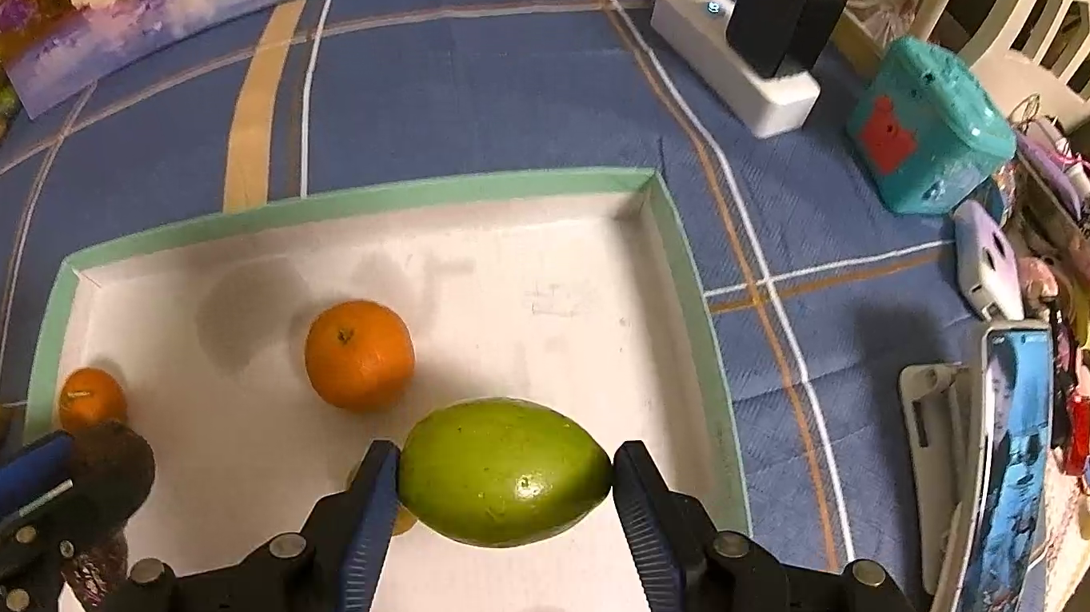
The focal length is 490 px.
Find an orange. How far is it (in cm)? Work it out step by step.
Position in the image: (361, 359)
Edge pixels: (359, 300), (359, 411)
Size in pixels = 411 - 300 = 111 px
Physical size ~ 3.7 cm
Distance = focal length * physical size / size in pixels = 490 * 3.7 / 111 = 16.3 cm
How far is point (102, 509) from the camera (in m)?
0.104
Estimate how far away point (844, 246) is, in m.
0.202
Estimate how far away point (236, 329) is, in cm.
18.9
